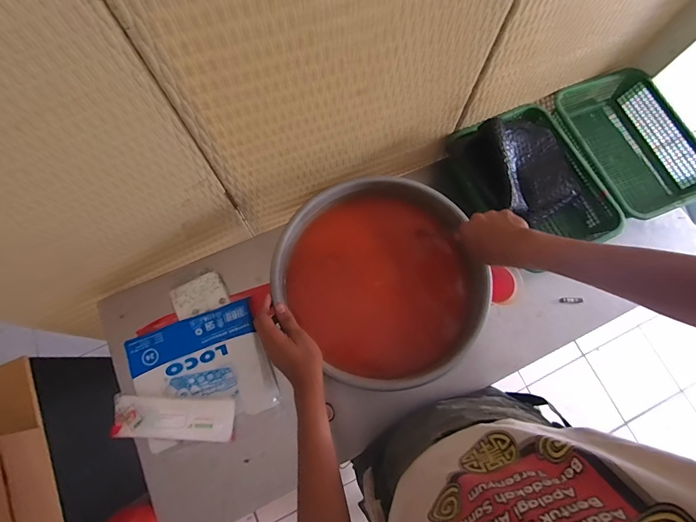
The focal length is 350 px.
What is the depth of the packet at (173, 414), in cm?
64.3
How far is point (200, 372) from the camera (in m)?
0.667
